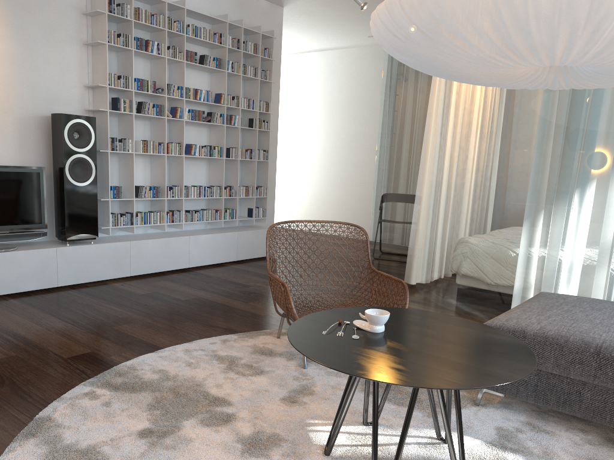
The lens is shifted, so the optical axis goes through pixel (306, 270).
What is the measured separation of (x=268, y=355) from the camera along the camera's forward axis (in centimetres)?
293

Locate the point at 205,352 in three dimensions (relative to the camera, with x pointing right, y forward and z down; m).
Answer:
(-0.56, 2.92, 0.46)

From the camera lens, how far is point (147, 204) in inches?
198

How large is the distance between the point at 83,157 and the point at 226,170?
1.80 meters

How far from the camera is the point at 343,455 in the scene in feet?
6.42

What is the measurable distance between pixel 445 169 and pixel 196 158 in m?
2.77

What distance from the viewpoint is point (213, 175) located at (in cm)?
552

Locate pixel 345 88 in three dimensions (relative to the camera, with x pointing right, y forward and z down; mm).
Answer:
(563, 7841, -2678)

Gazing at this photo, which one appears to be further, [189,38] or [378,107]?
[378,107]

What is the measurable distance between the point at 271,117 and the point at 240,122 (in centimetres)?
77

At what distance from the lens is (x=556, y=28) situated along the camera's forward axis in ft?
5.15

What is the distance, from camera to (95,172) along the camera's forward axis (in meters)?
4.22

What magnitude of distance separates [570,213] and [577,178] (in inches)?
8.2

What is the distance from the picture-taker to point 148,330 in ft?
10.7

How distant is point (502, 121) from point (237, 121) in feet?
9.76

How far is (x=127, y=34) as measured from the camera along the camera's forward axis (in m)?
4.43

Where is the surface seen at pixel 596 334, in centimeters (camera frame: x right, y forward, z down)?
(120, 219, 27)

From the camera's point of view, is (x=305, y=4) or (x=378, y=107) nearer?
(x=305, y=4)

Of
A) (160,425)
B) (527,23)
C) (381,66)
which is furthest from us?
(381,66)

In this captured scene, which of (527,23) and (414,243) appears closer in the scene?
(527,23)

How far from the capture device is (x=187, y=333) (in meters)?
3.24

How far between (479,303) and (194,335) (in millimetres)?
1882

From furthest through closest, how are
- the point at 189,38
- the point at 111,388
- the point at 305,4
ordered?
the point at 305,4
the point at 189,38
the point at 111,388
